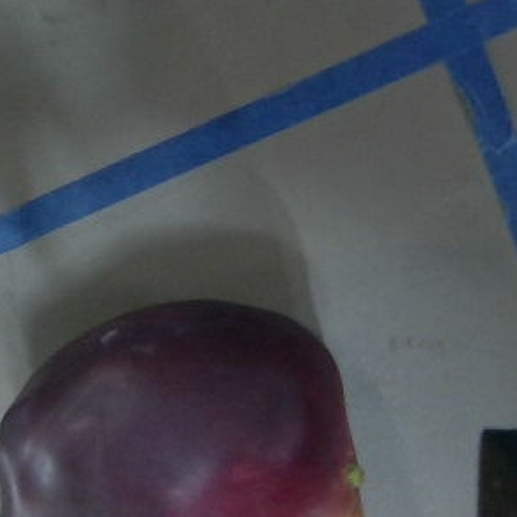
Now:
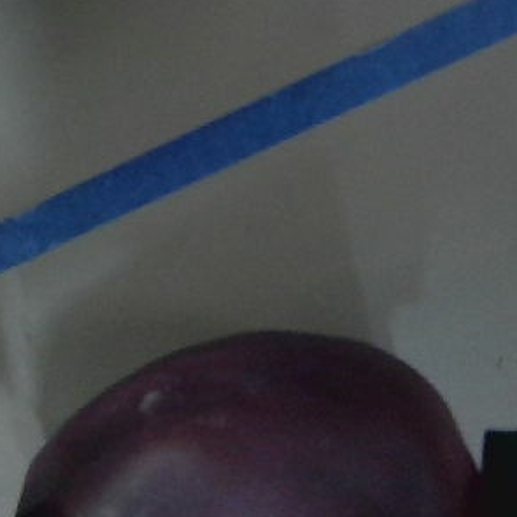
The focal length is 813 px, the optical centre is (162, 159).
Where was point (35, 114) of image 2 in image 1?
[21, 137]
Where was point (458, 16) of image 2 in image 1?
[344, 69]
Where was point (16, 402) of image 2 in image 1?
[4, 360]
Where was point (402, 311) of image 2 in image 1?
[308, 298]
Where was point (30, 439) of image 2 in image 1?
[15, 391]
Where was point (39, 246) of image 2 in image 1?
[23, 237]
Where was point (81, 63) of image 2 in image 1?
[56, 99]
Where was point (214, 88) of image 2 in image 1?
[157, 120]
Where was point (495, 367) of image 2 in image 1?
[385, 347]
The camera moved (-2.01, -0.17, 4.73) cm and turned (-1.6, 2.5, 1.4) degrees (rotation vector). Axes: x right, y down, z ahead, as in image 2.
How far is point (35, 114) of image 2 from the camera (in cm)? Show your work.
In image 1: (21, 137)
Lens distortion: small
Without the rotation = (21, 137) rotated by (1.6, -2.5, -1.4) degrees = (-17, 118)
Parallax in x = -17 - 35 = -52 px
Pixels from centre = -17 - 162 = -179 px
Depth = (focal length × move right - pixels from centre × move ahead) / parallax = (813 × (-2.01) - (-179) × 4.73) / (-52) = (-1634.13 - (-846.67)) / (-52) = -787.46 / (-52) = 15.1 cm
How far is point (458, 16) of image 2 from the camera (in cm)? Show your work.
In image 1: (344, 69)
Lens distortion: small
Without the rotation = (344, 69) rotated by (1.6, -2.5, -1.4) degrees = (305, 43)
Parallax in x = 305 - 458 = -153 px
Pixels from centre = 305 - 162 = 143 px
Depth = (focal length × move right - pixels from centre × move ahead) / parallax = (813 × (-2.01) - 143 × 4.73) / (-153) = (-1634.13 - 676.39) / (-153) = -2310.52 / (-153) = 15.1 cm
